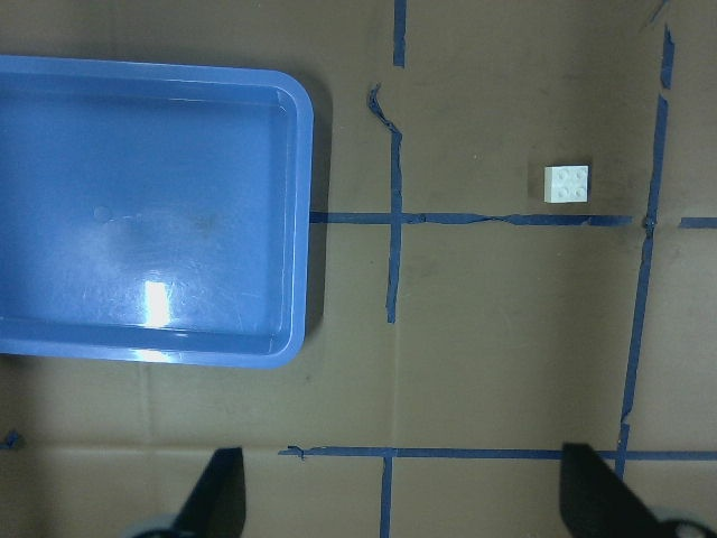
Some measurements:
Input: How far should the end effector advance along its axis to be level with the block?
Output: Approximately 31 cm.
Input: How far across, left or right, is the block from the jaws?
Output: It's 17 cm to the right.
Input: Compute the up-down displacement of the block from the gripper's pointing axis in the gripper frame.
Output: About 11 cm up.
